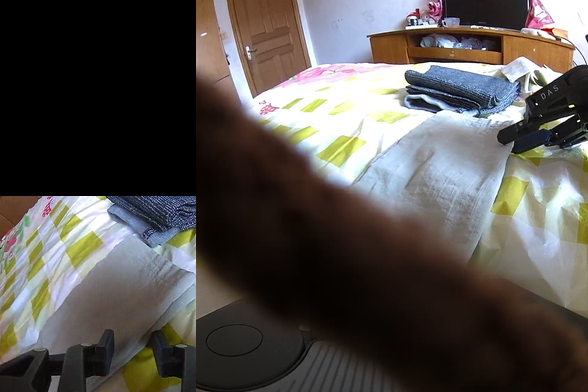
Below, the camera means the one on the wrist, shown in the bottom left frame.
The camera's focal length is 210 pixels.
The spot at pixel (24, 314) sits 37.4 centimeters from the camera.
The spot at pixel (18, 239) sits 79.9 centimeters from the camera.
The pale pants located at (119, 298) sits 17.7 centimeters from the camera.
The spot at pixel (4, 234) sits 226.0 centimeters from the camera.
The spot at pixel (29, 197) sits 212.3 centimeters from the camera.
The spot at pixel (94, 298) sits 19.2 centimeters from the camera.
